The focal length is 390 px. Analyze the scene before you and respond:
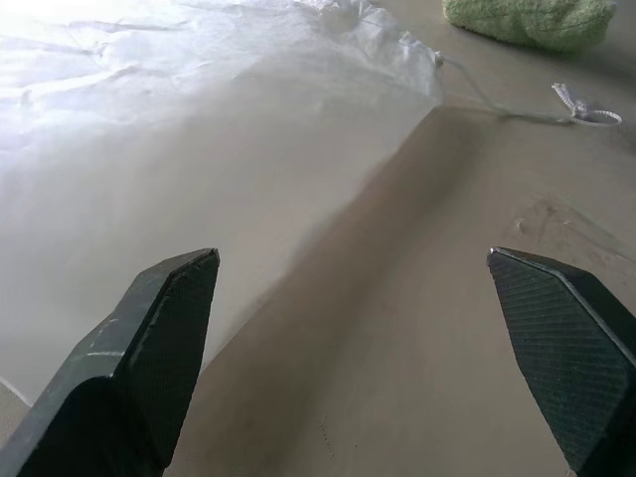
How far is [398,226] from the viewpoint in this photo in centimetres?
17.6

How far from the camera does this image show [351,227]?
0.550ft

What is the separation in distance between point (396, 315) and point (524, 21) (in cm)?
31.0

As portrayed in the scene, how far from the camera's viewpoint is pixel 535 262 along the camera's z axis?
0.271 ft

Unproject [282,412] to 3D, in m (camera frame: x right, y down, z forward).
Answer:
(-0.011, 0.053, 0.119)

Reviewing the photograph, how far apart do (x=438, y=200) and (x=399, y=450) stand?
0.384 feet

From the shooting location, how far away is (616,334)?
0.201ft

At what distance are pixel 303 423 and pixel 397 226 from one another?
9.3 centimetres

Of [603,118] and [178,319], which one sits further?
[603,118]

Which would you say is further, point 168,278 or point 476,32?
point 476,32

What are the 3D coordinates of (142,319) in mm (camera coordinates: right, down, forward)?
(-29, 13, 64)

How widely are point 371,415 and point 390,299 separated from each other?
0.146 ft

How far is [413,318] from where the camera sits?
0.15m

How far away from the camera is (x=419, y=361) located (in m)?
0.14

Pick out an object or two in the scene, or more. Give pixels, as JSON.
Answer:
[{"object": "white bag", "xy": [149, 120]}]

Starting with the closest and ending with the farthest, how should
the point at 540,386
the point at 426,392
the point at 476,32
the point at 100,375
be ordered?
the point at 100,375 < the point at 540,386 < the point at 426,392 < the point at 476,32

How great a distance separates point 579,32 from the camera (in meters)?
0.31

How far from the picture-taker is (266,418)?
11.6 cm
